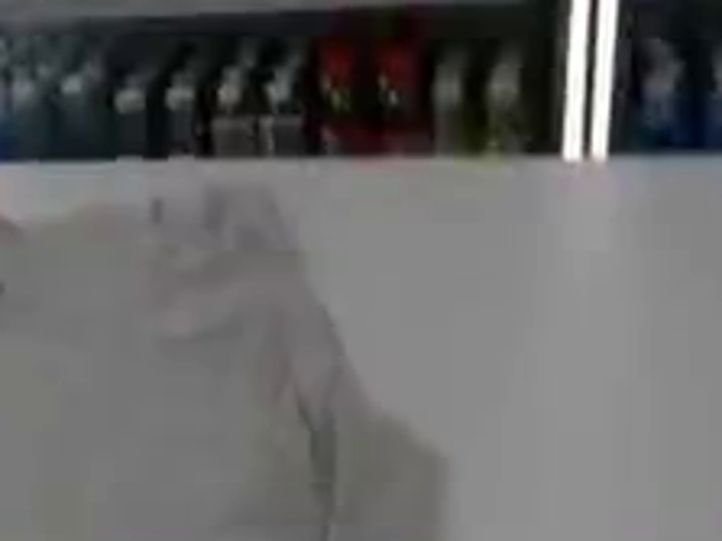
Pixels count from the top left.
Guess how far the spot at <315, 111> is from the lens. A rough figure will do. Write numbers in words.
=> One hundred forty-six centimetres.
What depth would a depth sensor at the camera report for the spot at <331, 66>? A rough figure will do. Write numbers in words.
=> One hundred forty-four centimetres.
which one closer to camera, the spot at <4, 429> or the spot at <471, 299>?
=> The spot at <4, 429>.
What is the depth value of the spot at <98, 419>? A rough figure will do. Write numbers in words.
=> Forty-four centimetres.
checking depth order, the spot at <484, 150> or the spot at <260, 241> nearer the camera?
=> The spot at <260, 241>.
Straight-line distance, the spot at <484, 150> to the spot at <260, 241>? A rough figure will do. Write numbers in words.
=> Ninety-one centimetres.
